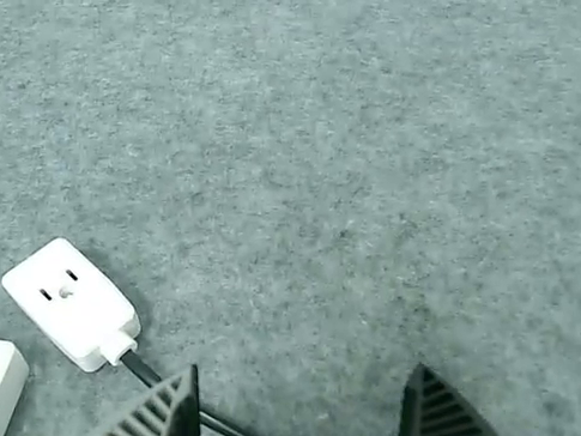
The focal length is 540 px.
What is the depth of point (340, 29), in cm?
32.4
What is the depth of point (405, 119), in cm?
28.1
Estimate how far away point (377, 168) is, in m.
0.263
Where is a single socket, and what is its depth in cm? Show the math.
Location: (70, 301)
Edge pixels: (45, 334), (106, 277)
Size in pixels = sqrt((106 - 45)**2 + (334 - 277)**2) = 83 px
Real size ~ 3.0 cm
Depth = focal length * real size / size in pixels = 540 * 3.0 / 83 = 19.5 cm
